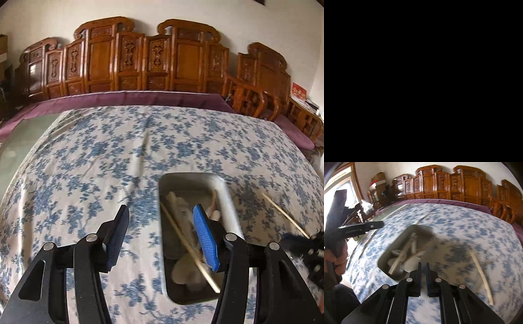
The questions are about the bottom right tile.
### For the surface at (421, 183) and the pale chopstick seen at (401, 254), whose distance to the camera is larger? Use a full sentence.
Comparing how far the surface at (421, 183) and the pale chopstick seen at (401, 254) are from the camera, the farther is the surface at (421, 183).

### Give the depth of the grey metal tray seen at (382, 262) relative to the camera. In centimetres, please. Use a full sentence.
Relative to the camera, the grey metal tray seen at (382, 262) sits at a depth of 21.8 centimetres.

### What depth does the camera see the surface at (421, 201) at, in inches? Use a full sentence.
From where the picture was taken, the surface at (421, 201) is about 43.2 inches away.

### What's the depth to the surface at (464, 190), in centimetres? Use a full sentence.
In this image, the depth of the surface at (464, 190) is roughly 79.6 centimetres.

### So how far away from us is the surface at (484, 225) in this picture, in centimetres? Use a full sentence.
Measured from the camera, the surface at (484, 225) is 31.3 centimetres away.

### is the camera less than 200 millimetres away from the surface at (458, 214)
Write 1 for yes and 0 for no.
0

